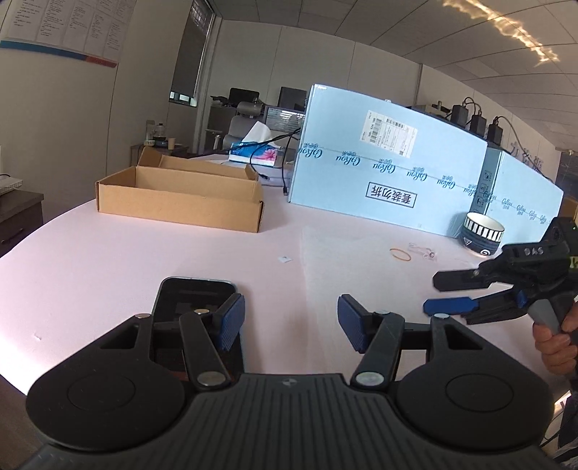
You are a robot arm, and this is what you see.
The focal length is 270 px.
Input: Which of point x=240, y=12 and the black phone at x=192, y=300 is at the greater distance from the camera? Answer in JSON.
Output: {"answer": "point x=240, y=12"}
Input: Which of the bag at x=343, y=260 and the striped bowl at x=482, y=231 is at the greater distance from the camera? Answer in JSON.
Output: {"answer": "striped bowl"}
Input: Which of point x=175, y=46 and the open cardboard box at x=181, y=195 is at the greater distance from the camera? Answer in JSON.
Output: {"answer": "point x=175, y=46"}
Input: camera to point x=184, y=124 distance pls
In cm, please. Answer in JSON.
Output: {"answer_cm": 339.1}
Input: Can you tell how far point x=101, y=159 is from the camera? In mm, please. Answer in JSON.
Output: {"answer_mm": 1664}
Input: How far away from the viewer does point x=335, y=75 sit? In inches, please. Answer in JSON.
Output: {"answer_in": 147.3}
